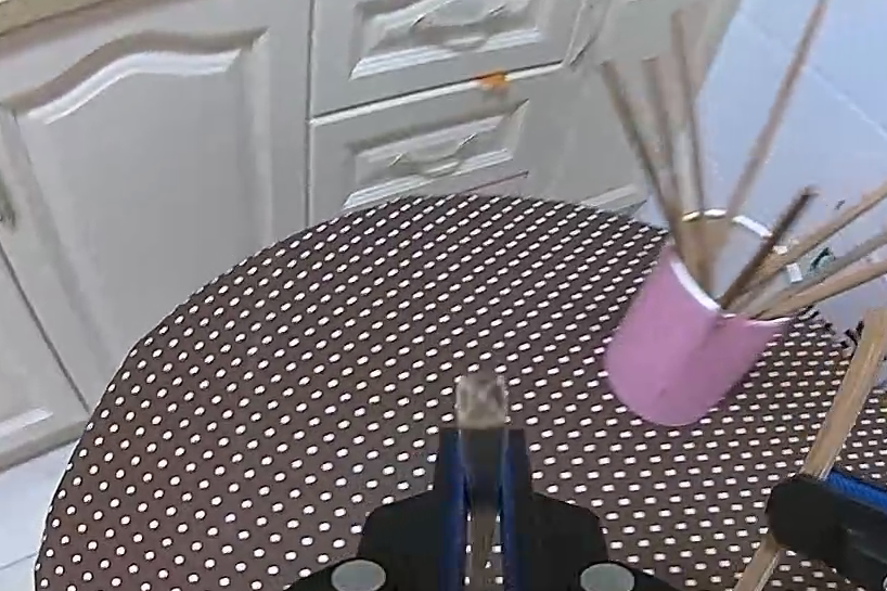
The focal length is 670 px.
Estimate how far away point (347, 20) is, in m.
0.685
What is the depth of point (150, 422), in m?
0.326
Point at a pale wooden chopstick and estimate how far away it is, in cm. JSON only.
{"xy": [812, 292], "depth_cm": 29.4}
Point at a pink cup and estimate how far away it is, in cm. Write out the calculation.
Pixel: (673, 360)
Endpoints: (626, 312), (739, 382)
Apparent size = sqrt((739 - 626)**2 + (382 - 312)**2) = 133 px
Physical size ~ 7.4 cm
Depth = focal length * physical size / apparent size = 670 * 7.4 / 133 = 37.3 cm
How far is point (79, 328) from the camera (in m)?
0.771
